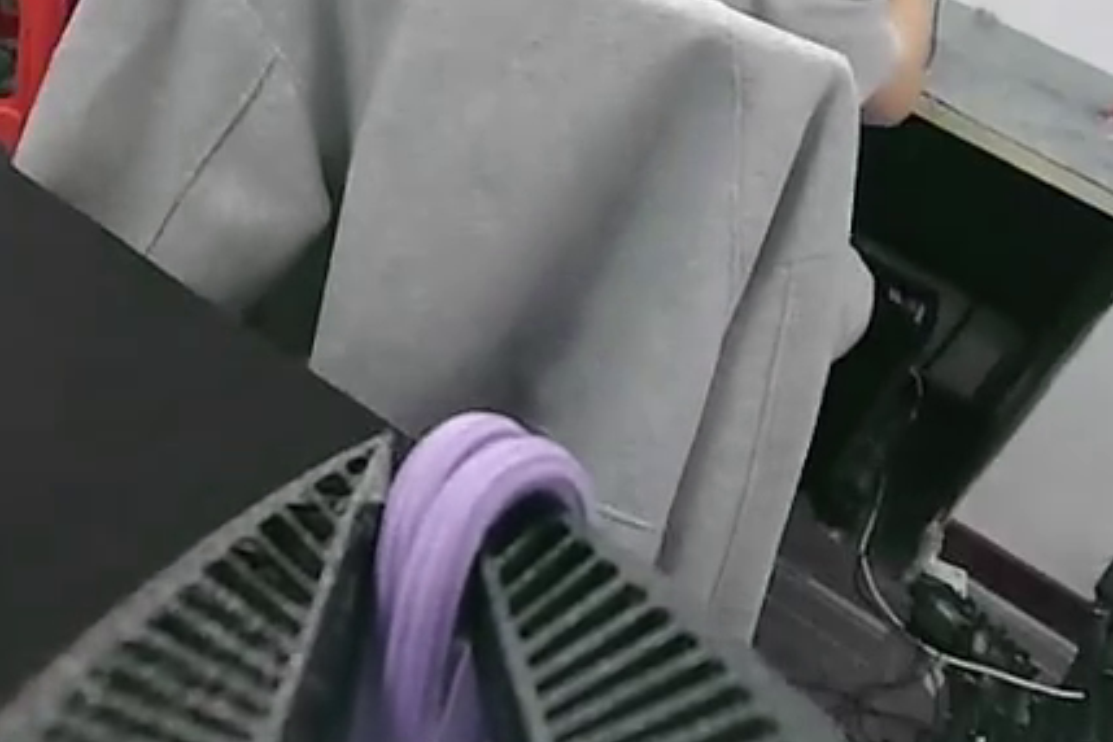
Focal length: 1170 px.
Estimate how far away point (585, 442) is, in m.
0.830
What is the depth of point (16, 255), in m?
0.669
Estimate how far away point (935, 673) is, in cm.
171.9
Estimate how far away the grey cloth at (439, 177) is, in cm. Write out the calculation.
Physical size ~ 58.1 cm
Endpoints: (81, 7), (828, 363)
Size in pixels = sqrt((828 - 81)**2 + (363 - 7)**2) = 827 px
Distance = focal length * physical size / size in pixels = 1170 * 58.1 / 827 = 82.2 cm
